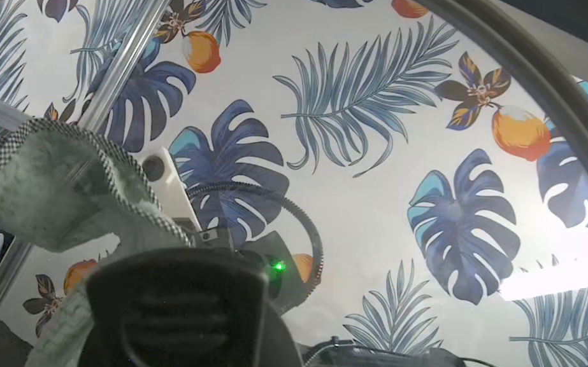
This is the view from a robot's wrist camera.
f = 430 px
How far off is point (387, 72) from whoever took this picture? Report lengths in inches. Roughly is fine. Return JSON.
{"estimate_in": 33}

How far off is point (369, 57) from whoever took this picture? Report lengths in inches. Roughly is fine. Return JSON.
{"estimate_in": 33}

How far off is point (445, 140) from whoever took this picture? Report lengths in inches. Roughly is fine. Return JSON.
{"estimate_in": 32}

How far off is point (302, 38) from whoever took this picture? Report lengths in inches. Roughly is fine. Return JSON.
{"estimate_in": 33}

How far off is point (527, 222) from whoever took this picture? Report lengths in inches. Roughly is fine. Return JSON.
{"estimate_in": 30}

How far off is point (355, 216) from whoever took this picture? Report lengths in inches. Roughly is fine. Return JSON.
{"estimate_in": 31}

